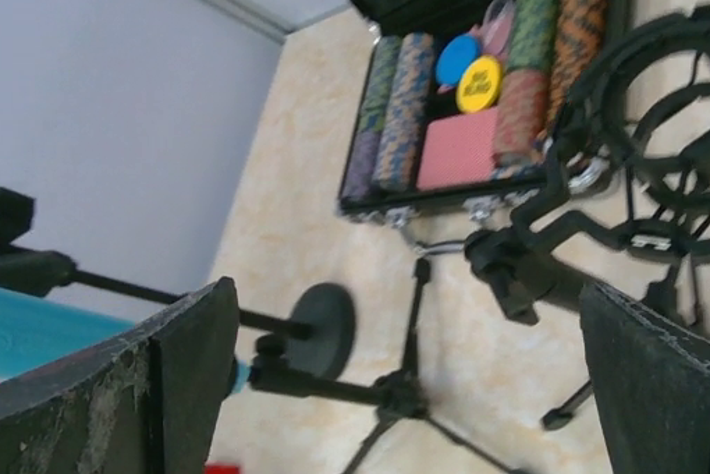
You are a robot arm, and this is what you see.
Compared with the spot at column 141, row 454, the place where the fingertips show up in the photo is higher.
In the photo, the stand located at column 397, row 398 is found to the left of the gripper.
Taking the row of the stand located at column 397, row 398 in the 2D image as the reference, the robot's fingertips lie above it.
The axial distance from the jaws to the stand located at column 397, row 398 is 0.10 m.
